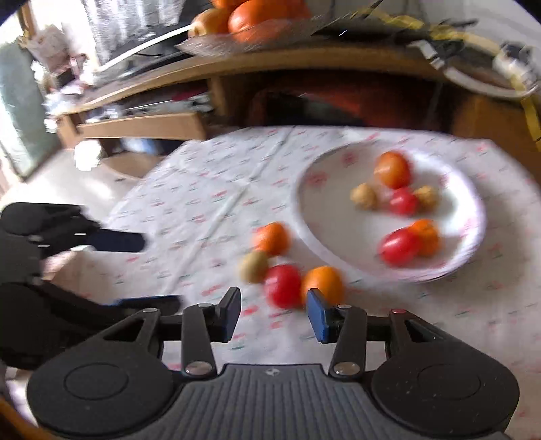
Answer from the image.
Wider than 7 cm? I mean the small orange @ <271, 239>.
Nope.
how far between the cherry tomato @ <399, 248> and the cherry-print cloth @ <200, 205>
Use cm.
22.7
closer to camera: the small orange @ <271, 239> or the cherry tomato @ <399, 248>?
cherry tomato
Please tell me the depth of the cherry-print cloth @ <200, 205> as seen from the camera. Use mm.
298
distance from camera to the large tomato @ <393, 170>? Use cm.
22.3
